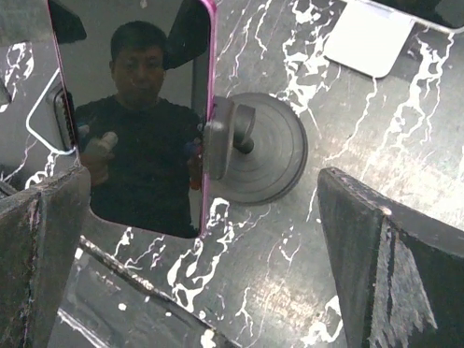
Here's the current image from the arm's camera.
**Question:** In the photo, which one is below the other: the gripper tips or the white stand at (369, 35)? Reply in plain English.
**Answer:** In the photo, the gripper tips are below the white stand at (369, 35).

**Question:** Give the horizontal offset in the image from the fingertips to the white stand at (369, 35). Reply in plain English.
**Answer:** Lining my fingers up with the white stand at (369, 35) takes a sideways move of 6 inches right.

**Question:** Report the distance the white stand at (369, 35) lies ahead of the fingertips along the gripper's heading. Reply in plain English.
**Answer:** Measured along the approach axis, the fingertips are short of the white stand at (369, 35) by 9 inches.

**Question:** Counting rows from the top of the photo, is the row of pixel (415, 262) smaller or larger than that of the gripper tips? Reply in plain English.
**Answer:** The row number is larger for pixel (415, 262).

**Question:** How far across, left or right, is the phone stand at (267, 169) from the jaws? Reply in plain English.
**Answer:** To line the gripper up with the phone stand at (267, 169), it needs to move 2 inches right.

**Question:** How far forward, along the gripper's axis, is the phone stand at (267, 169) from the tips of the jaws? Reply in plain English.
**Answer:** Along the gripper's pointing direction, the phone stand at (267, 169) lies ahead of the fingertips by 5 inches.

